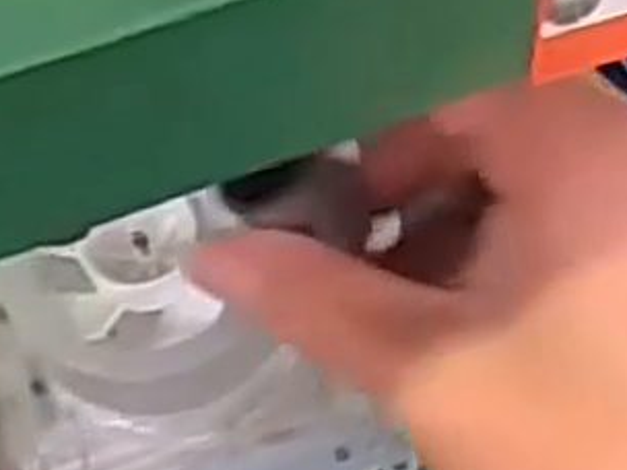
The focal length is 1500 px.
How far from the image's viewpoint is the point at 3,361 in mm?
369

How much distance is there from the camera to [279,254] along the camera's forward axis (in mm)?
277

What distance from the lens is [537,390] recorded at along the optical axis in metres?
0.245

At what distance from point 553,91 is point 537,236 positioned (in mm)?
24

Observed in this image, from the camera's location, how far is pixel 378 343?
26.5 centimetres

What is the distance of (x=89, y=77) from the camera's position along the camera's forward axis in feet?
0.544

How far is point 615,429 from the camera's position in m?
0.241

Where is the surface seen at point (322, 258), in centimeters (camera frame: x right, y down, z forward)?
(0.2, 0.4, 27.4)

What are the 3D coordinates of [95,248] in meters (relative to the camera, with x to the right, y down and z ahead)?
(-0.045, 0.003, 0.326)

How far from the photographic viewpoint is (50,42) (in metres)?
0.162

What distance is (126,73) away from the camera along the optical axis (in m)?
0.167

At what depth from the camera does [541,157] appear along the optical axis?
249mm

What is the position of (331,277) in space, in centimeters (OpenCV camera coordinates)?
(0.3, 0.8, 27.2)
